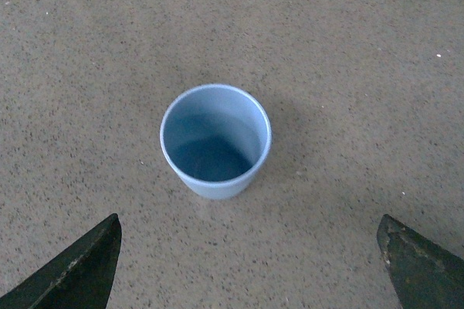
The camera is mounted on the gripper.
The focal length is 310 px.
How far back from the lens is the light blue cup? Round it. Don't use digits. Eleven inches
does the gripper's pointing line pass within 1 inch of the light blue cup No
